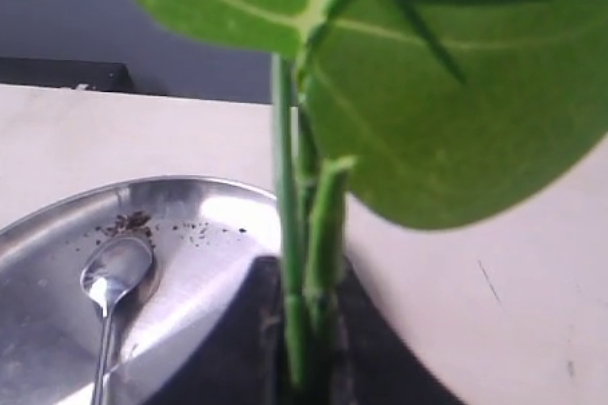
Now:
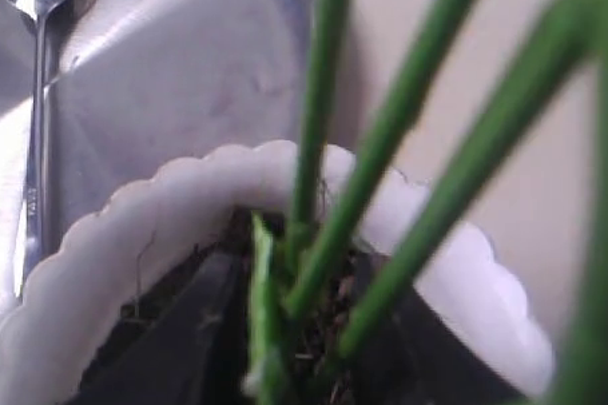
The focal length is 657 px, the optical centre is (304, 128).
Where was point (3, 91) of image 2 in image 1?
[68, 378]
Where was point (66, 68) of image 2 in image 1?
[126, 356]
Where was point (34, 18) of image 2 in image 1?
[103, 306]
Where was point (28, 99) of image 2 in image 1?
[90, 385]
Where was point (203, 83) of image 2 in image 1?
hidden
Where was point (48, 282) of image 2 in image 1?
out of view
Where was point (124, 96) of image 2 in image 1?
hidden
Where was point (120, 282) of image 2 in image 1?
out of view
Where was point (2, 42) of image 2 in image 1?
[73, 328]
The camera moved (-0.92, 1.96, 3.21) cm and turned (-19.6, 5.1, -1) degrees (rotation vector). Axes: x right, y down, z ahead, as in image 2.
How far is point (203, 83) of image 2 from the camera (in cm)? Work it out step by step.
Match in image 1: hidden, so can't triangulate
Depth ≈ 25.9 cm
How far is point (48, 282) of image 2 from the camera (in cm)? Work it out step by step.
Match in image 1: out of view, so can't triangulate
Depth ≈ 14.2 cm
